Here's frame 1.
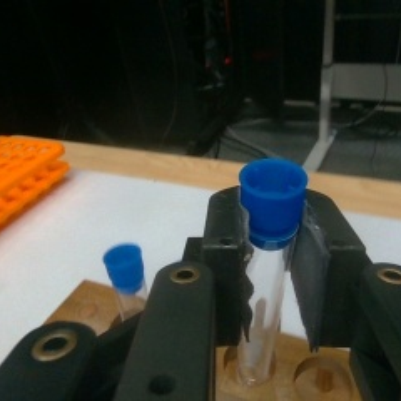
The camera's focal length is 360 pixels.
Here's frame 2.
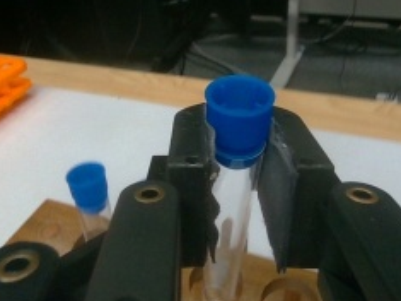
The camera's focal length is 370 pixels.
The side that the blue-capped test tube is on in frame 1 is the left.
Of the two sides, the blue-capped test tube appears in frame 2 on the left.
